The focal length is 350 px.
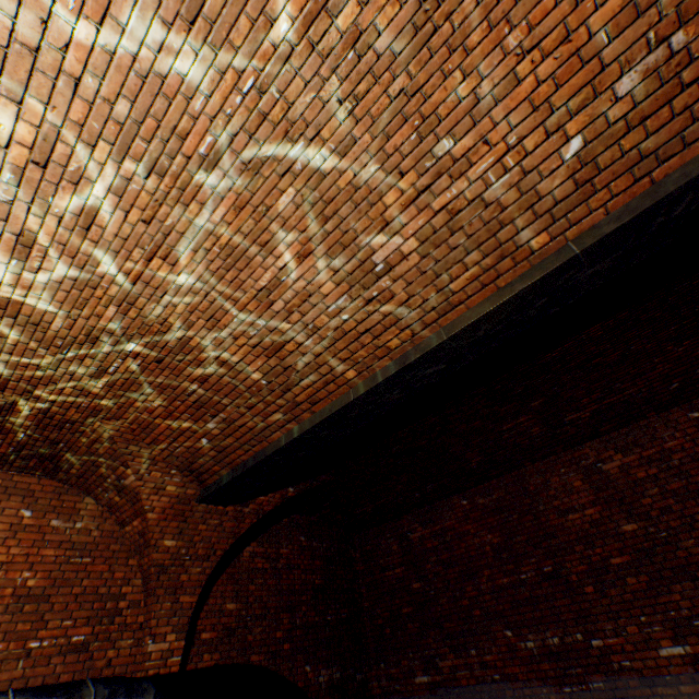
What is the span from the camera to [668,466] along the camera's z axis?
5496mm

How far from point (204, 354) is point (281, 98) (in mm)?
2487

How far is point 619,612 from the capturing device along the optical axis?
5242mm

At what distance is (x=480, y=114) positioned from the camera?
7.55 ft

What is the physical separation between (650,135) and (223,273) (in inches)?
130

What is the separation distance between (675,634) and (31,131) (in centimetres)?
864

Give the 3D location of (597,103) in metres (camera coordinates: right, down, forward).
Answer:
(1.61, -1.59, 2.26)

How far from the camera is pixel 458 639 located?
6574 mm

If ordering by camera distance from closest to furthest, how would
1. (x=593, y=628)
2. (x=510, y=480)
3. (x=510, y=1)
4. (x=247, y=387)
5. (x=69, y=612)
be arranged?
1. (x=510, y=1)
2. (x=247, y=387)
3. (x=69, y=612)
4. (x=593, y=628)
5. (x=510, y=480)

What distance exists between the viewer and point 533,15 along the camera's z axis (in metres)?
1.99

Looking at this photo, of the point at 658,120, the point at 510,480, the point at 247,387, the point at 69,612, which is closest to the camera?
the point at 658,120

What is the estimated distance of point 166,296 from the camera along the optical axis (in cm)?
313

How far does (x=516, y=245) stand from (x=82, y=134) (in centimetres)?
312

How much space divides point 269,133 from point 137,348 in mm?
2510

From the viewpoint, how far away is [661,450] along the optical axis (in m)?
5.64

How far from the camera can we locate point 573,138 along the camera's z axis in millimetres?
2391

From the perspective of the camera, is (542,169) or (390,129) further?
(542,169)

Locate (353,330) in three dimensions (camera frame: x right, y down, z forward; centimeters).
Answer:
(4, -19, 349)

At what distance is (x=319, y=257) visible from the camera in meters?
2.97

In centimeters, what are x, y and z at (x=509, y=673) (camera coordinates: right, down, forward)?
(268, 543, 586)

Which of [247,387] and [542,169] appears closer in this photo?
[542,169]

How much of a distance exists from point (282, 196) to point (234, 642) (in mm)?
7052

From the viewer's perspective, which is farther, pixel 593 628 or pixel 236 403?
pixel 593 628
